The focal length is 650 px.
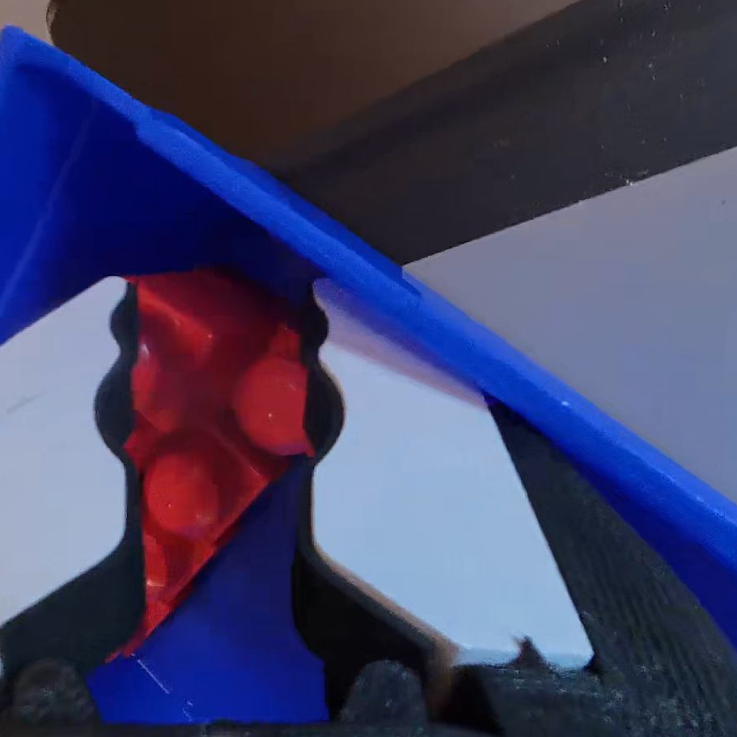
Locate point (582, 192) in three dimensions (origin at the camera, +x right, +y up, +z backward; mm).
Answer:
(52, 47, -184)

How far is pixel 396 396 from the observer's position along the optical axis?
99 mm

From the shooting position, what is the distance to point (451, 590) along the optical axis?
0.073 m

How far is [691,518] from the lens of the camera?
0.093 m

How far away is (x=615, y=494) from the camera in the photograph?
0.192 metres

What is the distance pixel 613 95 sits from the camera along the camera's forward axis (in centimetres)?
17.8

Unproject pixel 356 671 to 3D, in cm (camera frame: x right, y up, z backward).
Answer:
(-0.2, -3.3, -7.6)

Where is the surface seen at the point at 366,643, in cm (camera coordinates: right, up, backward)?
(-0.1, -2.9, -7.3)

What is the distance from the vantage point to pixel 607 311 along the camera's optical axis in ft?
0.618

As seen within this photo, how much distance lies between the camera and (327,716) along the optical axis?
233 mm

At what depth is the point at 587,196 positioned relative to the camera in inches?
7.25

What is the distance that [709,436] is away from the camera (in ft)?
0.618
